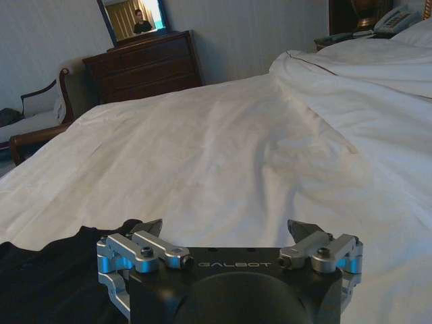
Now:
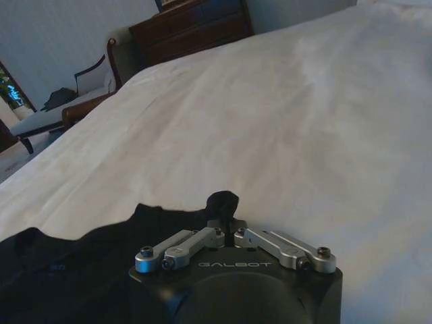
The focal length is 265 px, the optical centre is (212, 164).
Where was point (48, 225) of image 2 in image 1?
[16, 241]
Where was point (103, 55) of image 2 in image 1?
[54, 81]
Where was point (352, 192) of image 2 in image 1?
[197, 219]
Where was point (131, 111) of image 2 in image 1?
[81, 153]
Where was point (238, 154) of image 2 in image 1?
[149, 195]
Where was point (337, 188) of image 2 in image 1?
[191, 217]
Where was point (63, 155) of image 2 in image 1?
[20, 188]
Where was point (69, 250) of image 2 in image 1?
[34, 256]
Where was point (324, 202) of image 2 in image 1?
[183, 225]
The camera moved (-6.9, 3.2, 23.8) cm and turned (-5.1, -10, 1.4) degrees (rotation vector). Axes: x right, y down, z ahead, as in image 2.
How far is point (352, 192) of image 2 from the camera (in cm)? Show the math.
Same point in image 1: (197, 219)
Lens distortion: small
Corrected for the turn = (197, 219) rotated by (5.1, 10, -1.4) degrees = (244, 195)
Shift in x = 244 − 352 = -108 px
Pixels from centre = 244 − 212 = 32 px
Depth = (focal length × move right − pixels from centre × move ahead) ÷ shift = (265 × (-6.9) − 32 × 23.8) ÷ (-108) = (-1828.5 − 761.6) ÷ (-108) = -2590.1 ÷ (-108) = 24.0 cm
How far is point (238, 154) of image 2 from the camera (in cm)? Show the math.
Same point in image 1: (149, 195)
Lens distortion: small
Corrected for the turn = (149, 195) rotated by (5.1, 10, -1.4) degrees = (197, 172)
Shift in x = 197 − 238 = -41 px
Pixels from centre = 197 − 212 = -15 px
Depth = (focal length × move right − pixels from centre × move ahead) ÷ shift = (265 × (-6.9) − (-15) × 23.8) ÷ (-41) = (-1828.5 − (-357)) ÷ (-41) = -1471.5 ÷ (-41) = 35.9 cm
